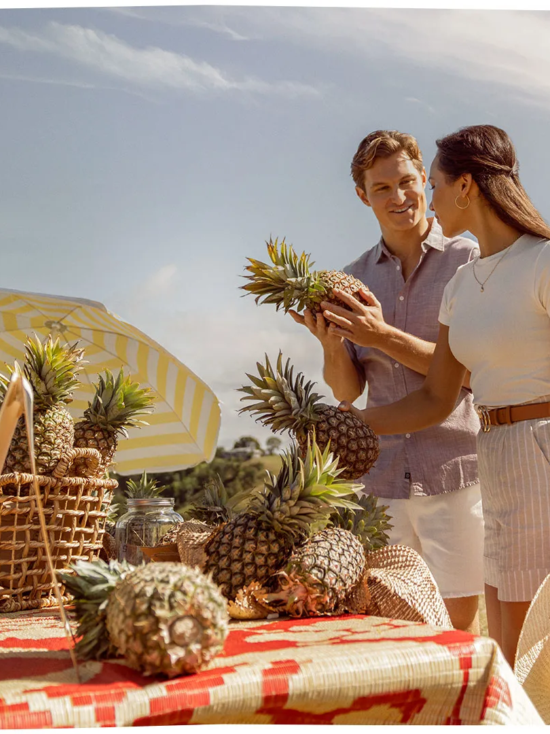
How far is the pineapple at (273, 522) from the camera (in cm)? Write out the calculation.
Edge pixels: (203, 570), (337, 463)
True span ≈ 31.6 cm
Span in the image = √((337 - 203)² + (570 - 463)²) = 171 px
Focal length ≈ 890 px
Depth = focal length · true span / span in the image = 890 · 31.6 / 171 = 164.5 cm
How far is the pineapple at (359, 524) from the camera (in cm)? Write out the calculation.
Edge pixels: (337, 510), (386, 546)
True span ≈ 13.6 cm
Span in the image = √((386 - 337)² + (546 - 510)²) = 61 px
Depth = focal length · true span / span in the image = 890 · 13.6 / 61 = 198.4 cm
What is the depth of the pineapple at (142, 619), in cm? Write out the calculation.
Edge pixels: (75, 616), (229, 620)
True span ≈ 19.6 cm
Span in the image = √((229 - 75)² + (620 - 616)²) = 154 px
Depth = focal length · true span / span in the image = 890 · 19.6 / 154 = 113.3 cm
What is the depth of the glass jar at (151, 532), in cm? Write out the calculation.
Edge pixels: (116, 522), (181, 522)
True span ≈ 15.9 cm
Span in the image = 181 - 116 = 65 px
Depth = focal length · true span / span in the image = 890 · 15.9 / 65 = 217.7 cm
